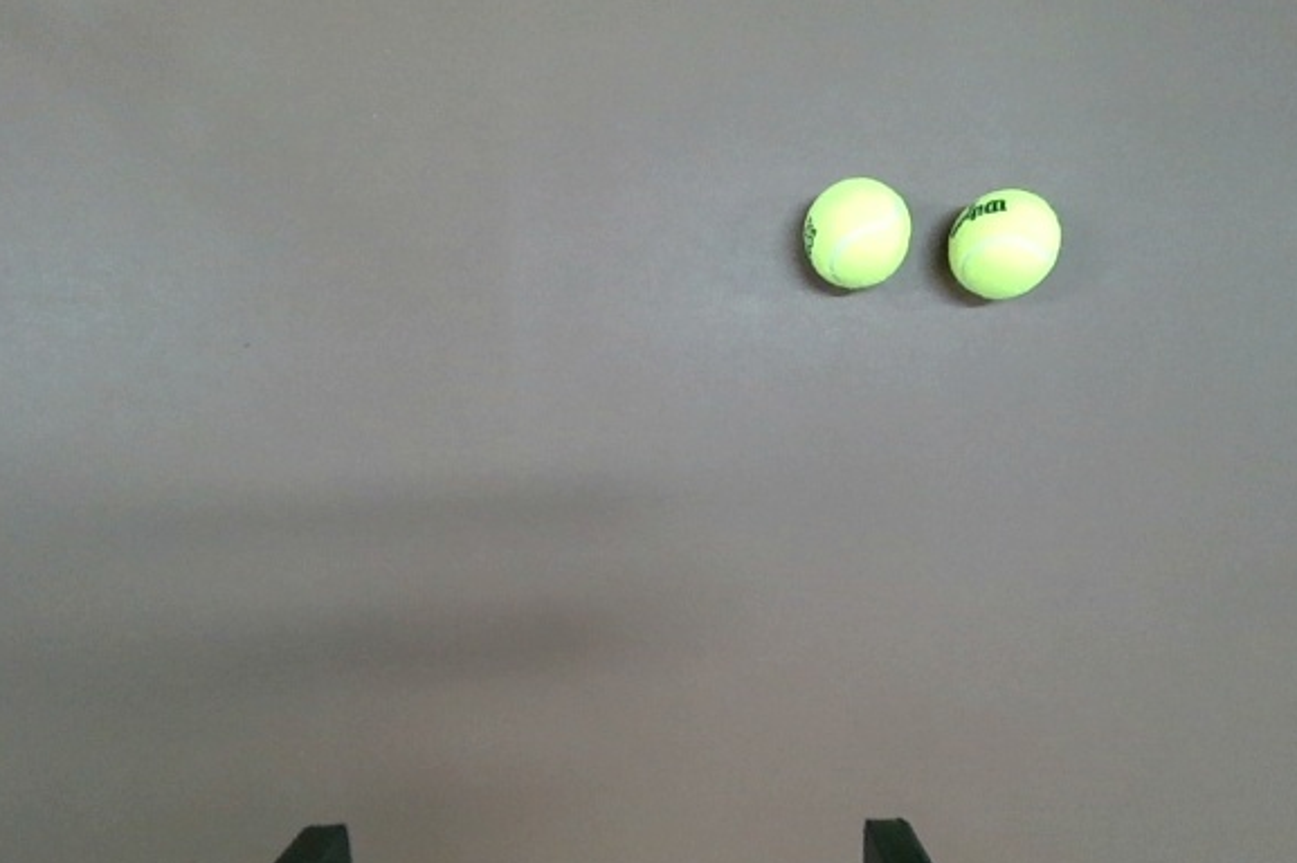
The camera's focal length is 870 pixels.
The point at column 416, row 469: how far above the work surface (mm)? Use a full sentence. Measured up from the work surface, the point at column 416, row 469 is at 0 mm.
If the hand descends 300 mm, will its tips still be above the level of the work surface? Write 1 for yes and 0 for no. 1
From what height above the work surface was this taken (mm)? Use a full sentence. The camera is 619 mm above the work surface.
